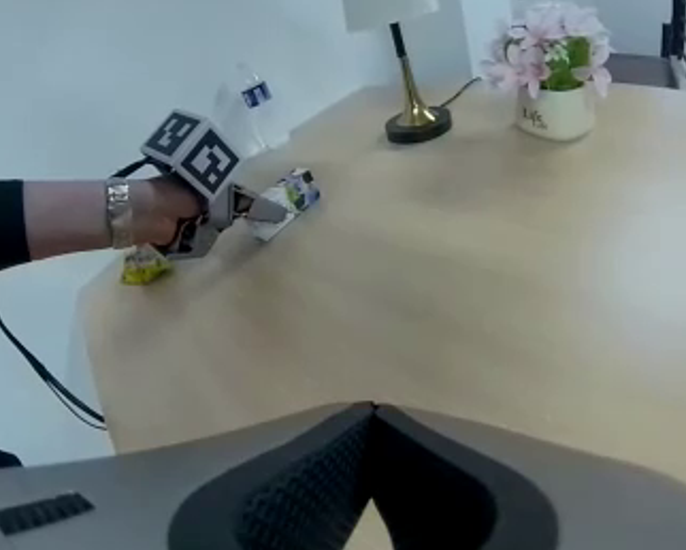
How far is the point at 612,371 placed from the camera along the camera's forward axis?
18.5 centimetres

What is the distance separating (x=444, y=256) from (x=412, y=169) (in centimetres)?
21.0

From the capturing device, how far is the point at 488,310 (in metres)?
0.265

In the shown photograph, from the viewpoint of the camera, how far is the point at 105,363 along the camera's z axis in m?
0.405

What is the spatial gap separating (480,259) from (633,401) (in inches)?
7.41

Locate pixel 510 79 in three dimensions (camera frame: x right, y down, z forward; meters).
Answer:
(0.218, -0.258, 0.344)

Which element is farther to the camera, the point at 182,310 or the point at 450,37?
the point at 450,37

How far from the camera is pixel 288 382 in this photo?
288 millimetres

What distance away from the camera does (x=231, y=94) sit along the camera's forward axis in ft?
2.310

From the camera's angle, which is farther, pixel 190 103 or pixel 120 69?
pixel 190 103

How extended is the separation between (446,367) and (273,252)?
0.941ft

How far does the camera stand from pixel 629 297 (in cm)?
21.3

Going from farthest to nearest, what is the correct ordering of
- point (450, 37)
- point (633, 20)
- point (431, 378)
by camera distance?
point (633, 20), point (450, 37), point (431, 378)

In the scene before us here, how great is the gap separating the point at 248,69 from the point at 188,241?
542mm

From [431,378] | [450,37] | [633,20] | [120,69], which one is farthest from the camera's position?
[633,20]

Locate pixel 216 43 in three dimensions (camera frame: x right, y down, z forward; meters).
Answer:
(-0.313, -0.536, 0.631)

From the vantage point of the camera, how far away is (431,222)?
372 mm

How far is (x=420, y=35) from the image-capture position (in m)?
0.964

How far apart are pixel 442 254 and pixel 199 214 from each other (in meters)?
0.275

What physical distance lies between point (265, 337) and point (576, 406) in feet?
0.945

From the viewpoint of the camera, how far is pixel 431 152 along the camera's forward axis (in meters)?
0.493

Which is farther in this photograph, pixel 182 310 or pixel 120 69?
pixel 120 69

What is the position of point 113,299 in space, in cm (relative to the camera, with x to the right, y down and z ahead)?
(-40.9, 4.9, 52.1)
